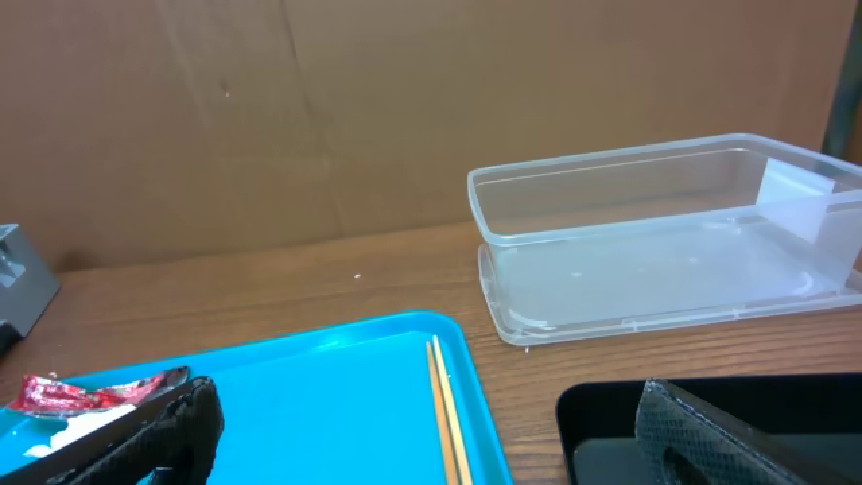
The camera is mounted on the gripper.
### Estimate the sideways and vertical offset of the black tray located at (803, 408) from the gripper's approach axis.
222 millimeters to the right; 126 millimeters down

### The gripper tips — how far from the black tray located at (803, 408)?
283 millimeters

